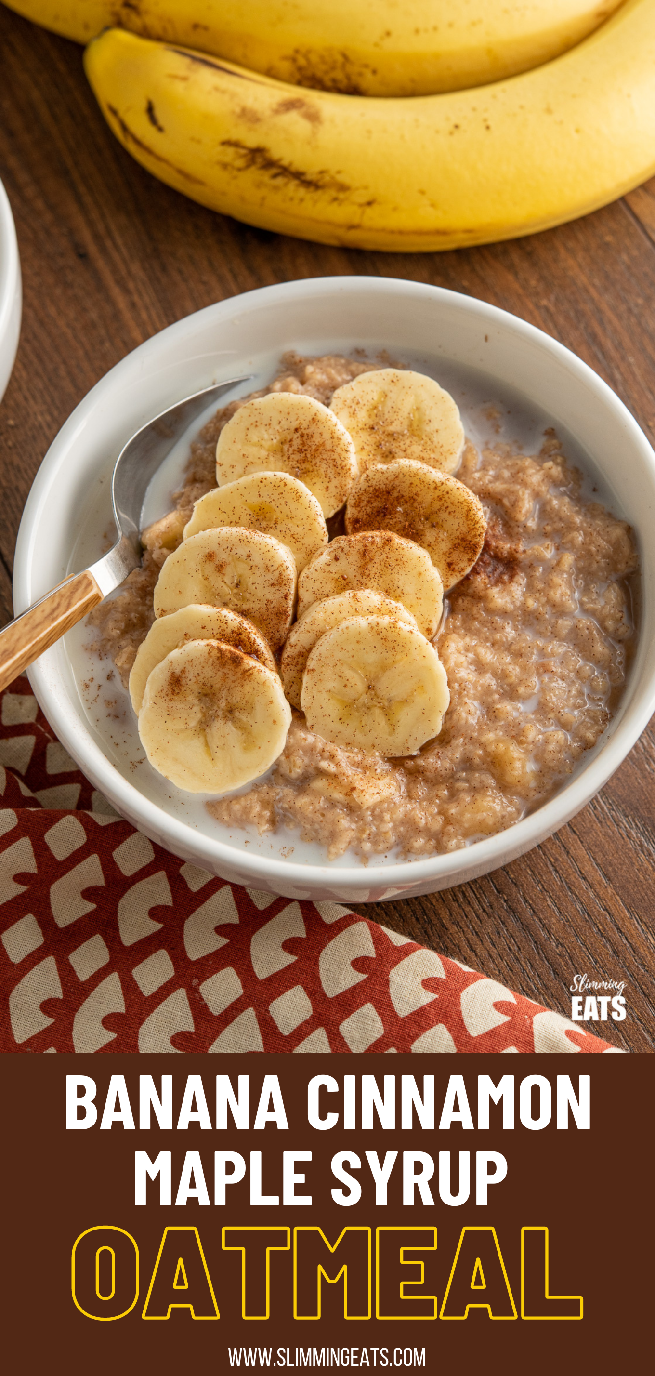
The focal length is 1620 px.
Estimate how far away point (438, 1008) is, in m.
0.368
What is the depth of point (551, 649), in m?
0.378
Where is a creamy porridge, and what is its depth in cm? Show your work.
Position in the image: (486, 648)
Edges: (209, 805), (635, 566)
Size in pixels = √((635 - 209)² + (805 - 566)²) = 488 px
True size ≈ 11.3 cm
Depth = focal length · true size / size in pixels = 1620 · 11.3 / 488 = 37.5 cm
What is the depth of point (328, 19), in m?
0.424
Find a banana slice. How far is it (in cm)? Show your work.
Position in the image: (212, 717)
Edges: (172, 650), (249, 780)
Size in pixels = √((249 - 172)² + (780 - 650)²) = 151 px
True size ≈ 3.4 cm
Depth = focal length · true size / size in pixels = 1620 · 3.4 / 151 = 36.5 cm
